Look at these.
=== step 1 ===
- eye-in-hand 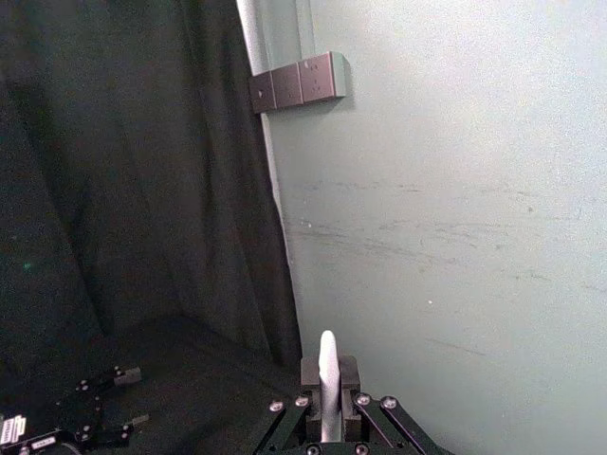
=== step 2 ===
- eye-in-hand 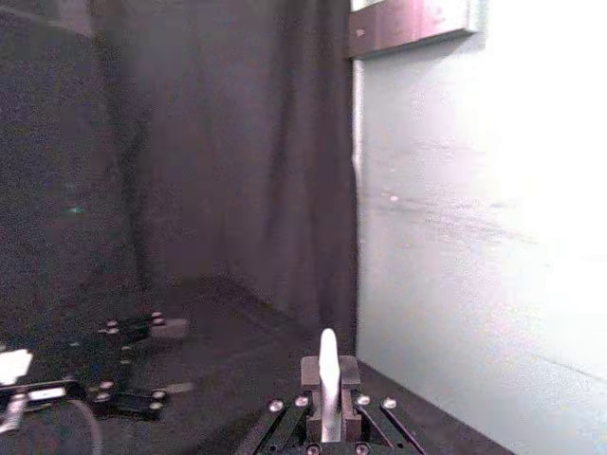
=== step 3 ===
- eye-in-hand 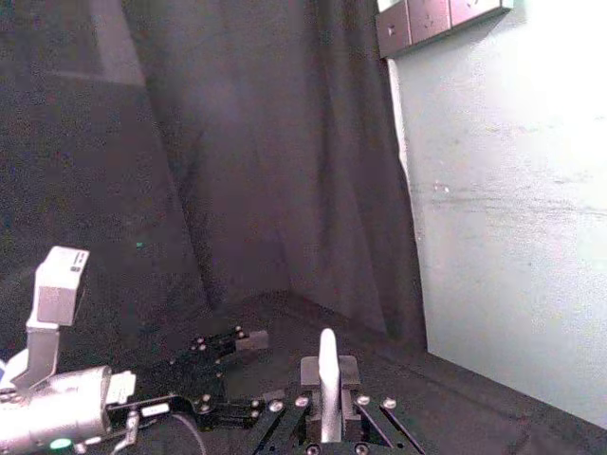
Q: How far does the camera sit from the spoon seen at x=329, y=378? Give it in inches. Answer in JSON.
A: {"estimate_in": 5.7}
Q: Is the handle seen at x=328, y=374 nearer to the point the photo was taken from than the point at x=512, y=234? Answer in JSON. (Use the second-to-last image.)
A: {"estimate": true}
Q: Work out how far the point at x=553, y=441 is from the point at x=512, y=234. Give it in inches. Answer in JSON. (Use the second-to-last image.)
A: {"estimate_in": 14.1}
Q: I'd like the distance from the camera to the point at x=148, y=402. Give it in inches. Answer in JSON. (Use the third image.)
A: {"estimate_in": 12.7}
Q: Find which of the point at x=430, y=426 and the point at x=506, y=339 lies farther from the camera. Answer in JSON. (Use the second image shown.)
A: {"estimate": "point at x=506, y=339"}
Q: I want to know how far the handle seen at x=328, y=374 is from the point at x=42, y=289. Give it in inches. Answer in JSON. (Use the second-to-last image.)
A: {"estimate_in": 29.1}
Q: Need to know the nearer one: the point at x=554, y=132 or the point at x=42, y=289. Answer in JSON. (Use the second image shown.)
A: {"estimate": "point at x=554, y=132"}
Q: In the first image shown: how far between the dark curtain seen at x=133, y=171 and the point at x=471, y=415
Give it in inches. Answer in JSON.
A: {"estimate_in": 36.8}
